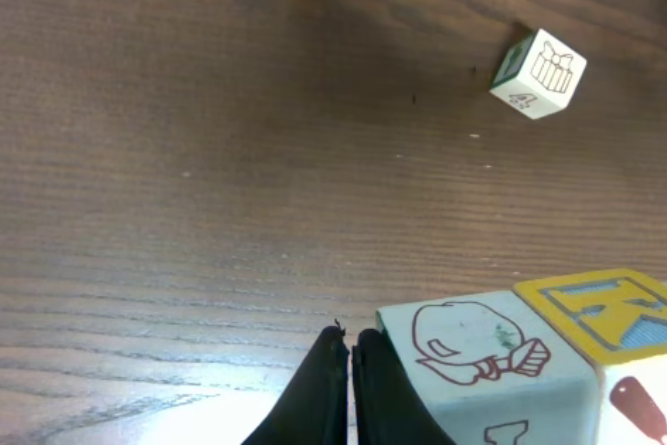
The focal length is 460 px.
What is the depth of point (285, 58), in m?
0.221
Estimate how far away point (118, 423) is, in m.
0.197
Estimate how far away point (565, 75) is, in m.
0.222
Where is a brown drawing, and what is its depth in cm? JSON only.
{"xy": [472, 345], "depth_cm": 8.6}
